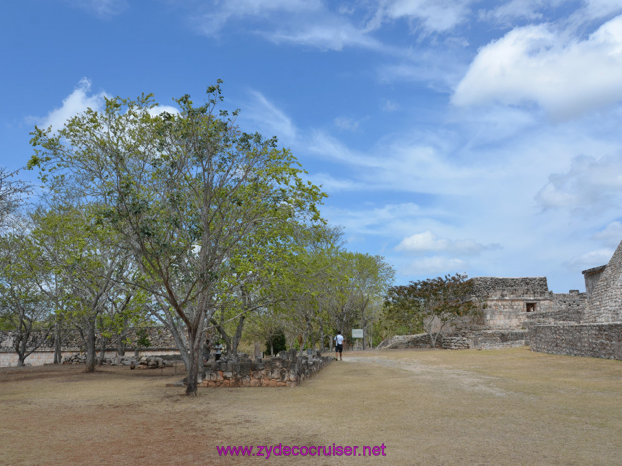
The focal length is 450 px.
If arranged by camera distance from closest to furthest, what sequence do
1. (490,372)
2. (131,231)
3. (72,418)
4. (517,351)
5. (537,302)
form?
(72,418) → (131,231) → (490,372) → (517,351) → (537,302)

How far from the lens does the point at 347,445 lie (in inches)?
266

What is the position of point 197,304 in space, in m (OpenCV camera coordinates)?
(-3.45, 2.15, 13.51)

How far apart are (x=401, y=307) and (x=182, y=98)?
2622cm

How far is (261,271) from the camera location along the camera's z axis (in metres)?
14.4

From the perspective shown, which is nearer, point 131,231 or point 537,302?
point 131,231

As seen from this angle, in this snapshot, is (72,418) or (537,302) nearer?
(72,418)

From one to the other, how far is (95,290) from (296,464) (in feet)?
45.3

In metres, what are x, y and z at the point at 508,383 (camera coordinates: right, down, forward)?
(5.55, 4.22, 12.73)

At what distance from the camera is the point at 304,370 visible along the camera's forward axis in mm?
15311

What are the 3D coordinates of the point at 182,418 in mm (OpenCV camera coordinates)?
(-2637, 3804, 9155)

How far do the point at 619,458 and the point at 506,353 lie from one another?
17.3 m

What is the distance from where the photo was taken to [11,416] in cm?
959

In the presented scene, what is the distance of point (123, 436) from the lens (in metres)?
7.58

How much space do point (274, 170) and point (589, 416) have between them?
9.98 meters

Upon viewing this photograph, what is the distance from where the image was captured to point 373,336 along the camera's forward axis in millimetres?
49443

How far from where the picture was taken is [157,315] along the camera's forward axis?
1385 cm

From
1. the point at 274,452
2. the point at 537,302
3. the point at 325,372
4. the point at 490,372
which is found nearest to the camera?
the point at 274,452

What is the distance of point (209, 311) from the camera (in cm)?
1526

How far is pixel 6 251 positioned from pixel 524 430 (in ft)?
83.4

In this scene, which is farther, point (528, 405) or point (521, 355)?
point (521, 355)

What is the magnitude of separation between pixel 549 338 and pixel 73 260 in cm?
1925

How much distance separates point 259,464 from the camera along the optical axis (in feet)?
19.4
